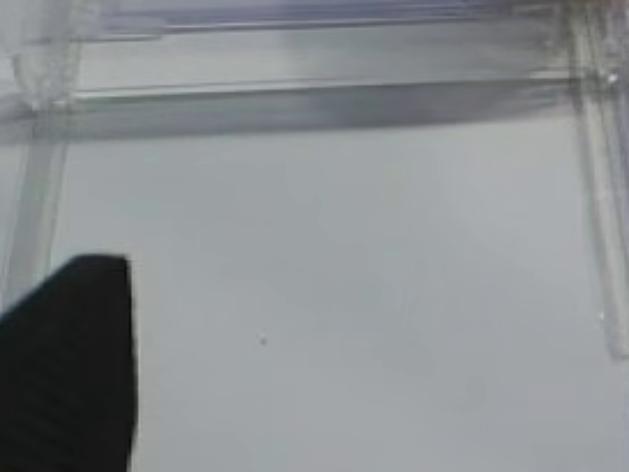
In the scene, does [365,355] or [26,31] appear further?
[26,31]

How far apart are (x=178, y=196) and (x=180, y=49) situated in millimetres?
51

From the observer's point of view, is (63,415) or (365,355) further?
(365,355)

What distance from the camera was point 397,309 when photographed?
0.299 metres

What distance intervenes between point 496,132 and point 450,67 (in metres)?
0.026

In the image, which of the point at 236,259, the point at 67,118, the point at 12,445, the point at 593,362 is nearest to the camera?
the point at 12,445

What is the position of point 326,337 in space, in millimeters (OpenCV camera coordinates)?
(3, 26, 298)

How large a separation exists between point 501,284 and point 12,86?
15.6 cm

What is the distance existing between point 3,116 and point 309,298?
108 mm

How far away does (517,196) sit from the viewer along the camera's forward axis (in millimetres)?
310

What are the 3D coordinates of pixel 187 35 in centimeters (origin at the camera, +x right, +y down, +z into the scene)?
(-3.9, -6.1, 34.3)

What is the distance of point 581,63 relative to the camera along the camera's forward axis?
1.074 feet

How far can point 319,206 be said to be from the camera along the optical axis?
314mm

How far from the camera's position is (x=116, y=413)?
11.8 cm

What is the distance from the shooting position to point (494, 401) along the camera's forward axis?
0.939ft

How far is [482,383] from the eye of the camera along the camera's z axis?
0.947 feet

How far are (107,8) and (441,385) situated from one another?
0.516 feet

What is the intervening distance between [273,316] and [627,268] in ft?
0.309

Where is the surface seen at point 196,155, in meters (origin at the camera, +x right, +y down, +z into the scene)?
(-0.034, -0.023, 0.325)

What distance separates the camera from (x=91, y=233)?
0.316 m

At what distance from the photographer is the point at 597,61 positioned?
12.87 inches

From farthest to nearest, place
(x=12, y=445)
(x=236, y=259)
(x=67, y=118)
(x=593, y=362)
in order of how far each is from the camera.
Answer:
(x=67, y=118)
(x=236, y=259)
(x=593, y=362)
(x=12, y=445)

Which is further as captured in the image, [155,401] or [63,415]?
[155,401]
